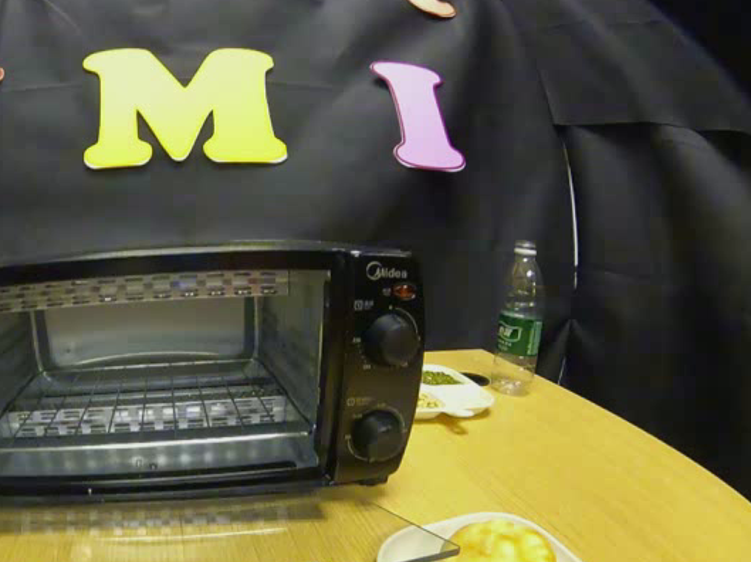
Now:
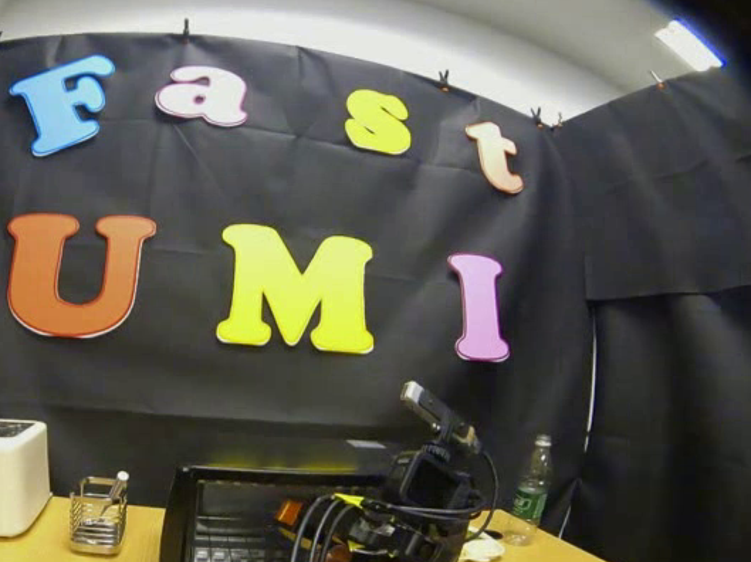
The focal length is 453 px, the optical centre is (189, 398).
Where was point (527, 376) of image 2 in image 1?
[492, 197]
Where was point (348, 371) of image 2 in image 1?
[259, 185]
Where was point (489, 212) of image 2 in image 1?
[416, 30]
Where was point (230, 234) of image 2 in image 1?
[93, 62]
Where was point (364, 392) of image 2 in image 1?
[282, 206]
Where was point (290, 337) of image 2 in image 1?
[177, 151]
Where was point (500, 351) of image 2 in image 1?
[453, 160]
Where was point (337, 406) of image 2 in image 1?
[249, 223]
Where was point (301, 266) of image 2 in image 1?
[183, 79]
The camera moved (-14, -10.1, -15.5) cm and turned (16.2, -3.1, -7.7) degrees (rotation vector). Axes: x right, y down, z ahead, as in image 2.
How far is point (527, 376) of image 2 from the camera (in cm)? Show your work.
In image 1: (492, 197)
Lens distortion: too large to triangulate
Estimated depth ≈ 85.2 cm
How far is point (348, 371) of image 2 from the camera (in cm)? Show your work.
In image 1: (259, 185)
Lens distortion: too large to triangulate
Estimated depth ≈ 86.2 cm
